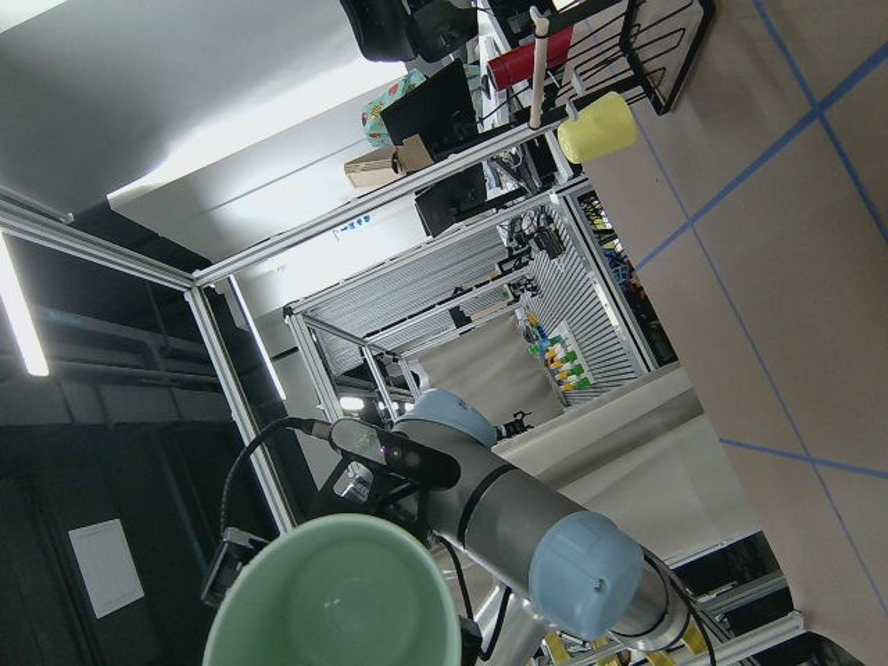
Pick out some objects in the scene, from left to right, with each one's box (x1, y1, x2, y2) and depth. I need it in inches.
1. black wire dish rack: [547, 0, 716, 115]; 35.4 in
2. yellow cup: [558, 92, 637, 164]; 32.8 in

